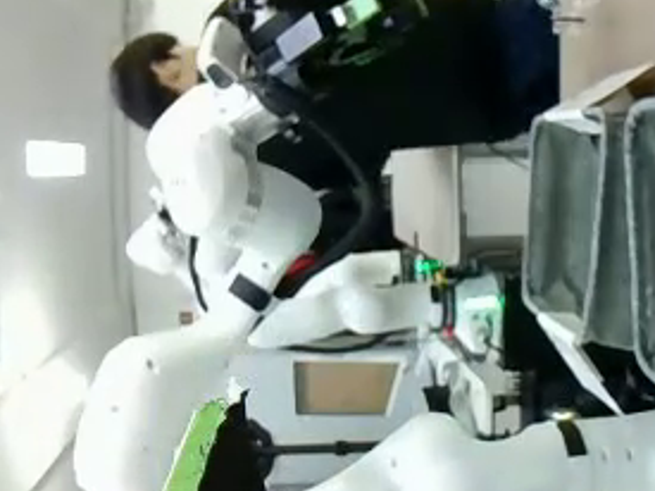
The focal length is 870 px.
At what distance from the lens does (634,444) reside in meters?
0.922

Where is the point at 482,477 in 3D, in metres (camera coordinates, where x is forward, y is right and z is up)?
(0.905, 0.163, -0.252)

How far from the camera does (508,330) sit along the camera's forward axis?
1.901 metres

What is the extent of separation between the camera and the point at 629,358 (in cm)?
82.8

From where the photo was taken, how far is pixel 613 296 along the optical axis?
26.67 inches

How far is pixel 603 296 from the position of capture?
0.681 meters

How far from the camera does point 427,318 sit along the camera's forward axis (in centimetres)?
212.7

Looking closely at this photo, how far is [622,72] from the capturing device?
836mm

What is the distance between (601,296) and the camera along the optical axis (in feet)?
2.235

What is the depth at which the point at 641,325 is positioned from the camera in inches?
24.71
